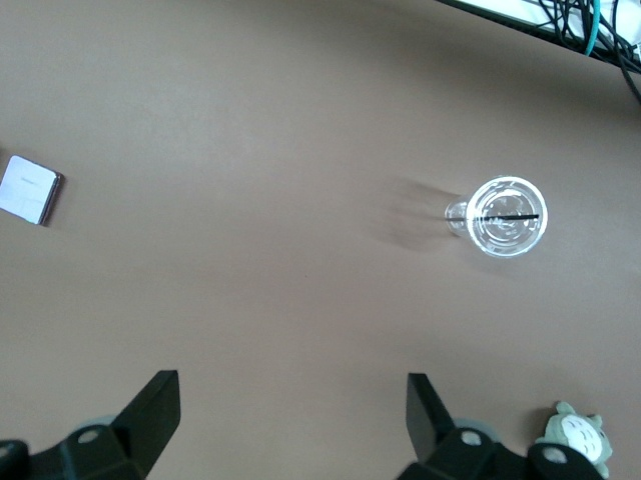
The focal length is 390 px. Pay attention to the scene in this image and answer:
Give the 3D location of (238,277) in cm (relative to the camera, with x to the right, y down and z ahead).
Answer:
(-13.2, 5.6, 60.9)

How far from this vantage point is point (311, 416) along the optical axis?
628 millimetres

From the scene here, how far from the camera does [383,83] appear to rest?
58.7cm

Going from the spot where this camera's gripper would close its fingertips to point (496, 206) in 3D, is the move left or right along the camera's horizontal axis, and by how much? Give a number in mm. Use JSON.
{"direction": "right", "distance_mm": 217}

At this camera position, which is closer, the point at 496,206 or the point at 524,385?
the point at 496,206

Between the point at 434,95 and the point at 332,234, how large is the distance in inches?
10.37

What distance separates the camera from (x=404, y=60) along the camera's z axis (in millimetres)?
584

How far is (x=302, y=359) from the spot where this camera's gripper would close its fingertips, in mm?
475

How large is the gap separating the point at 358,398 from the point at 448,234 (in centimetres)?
30.0

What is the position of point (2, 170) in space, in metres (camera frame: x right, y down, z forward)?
(-0.497, -0.110, 0.595)

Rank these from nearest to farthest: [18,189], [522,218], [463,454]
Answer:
1. [463,454]
2. [522,218]
3. [18,189]

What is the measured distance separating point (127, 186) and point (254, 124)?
22.0cm

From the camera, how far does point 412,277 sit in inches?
24.03

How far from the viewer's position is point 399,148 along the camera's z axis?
1.950ft

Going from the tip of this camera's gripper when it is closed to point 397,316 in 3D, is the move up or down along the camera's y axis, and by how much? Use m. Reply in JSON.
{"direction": "down", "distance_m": 0.059}

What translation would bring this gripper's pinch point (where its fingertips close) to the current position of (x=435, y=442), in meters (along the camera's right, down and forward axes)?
(0.044, -0.001, -0.051)

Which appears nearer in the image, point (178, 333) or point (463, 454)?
point (463, 454)

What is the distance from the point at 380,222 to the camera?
23.75 inches

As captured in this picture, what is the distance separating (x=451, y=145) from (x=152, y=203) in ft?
1.542

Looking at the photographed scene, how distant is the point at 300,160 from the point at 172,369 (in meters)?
0.392

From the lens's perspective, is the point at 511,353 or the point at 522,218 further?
the point at 511,353

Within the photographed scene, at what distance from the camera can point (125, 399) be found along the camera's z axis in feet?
2.053

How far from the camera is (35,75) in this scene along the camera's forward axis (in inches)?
23.01

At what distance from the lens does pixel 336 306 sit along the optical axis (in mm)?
614

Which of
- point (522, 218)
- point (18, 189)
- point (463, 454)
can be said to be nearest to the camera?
point (463, 454)

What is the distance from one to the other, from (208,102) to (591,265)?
65.1cm

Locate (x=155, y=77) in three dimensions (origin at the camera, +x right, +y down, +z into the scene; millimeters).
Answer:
(-255, -250, 585)
